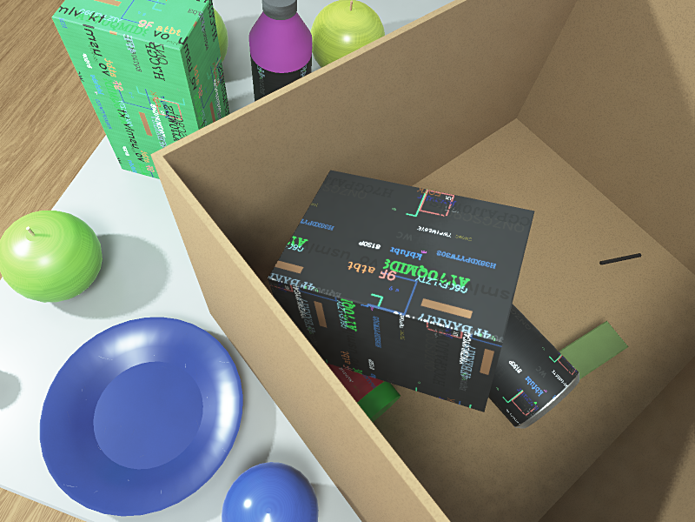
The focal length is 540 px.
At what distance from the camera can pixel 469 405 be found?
365 mm

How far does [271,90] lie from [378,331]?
0.29m

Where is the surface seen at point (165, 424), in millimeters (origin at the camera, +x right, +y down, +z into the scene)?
(-143, 128, 428)

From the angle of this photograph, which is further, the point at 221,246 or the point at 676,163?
the point at 676,163

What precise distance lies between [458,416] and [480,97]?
0.934ft

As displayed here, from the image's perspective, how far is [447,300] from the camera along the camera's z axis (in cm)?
31.2

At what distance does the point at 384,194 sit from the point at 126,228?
0.27 m

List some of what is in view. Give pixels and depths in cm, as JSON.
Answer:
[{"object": "box", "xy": [146, 70], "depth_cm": 40.5}, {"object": "block", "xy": [593, 349], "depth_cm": 47.2}, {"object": "bottle", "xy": [279, 47], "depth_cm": 48.0}]

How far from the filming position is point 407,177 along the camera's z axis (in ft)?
1.74

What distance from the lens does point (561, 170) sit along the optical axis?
1.907 ft

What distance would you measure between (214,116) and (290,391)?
0.861ft

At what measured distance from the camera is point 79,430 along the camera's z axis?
41.6 cm

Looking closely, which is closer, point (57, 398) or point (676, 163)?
point (57, 398)

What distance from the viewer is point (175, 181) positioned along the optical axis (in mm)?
276

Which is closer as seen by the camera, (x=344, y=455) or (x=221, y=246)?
(x=221, y=246)

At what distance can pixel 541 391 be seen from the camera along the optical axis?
401 mm

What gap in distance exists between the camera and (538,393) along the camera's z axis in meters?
0.40

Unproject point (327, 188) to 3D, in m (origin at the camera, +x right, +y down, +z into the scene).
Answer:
(-0.014, -0.051, 0.378)
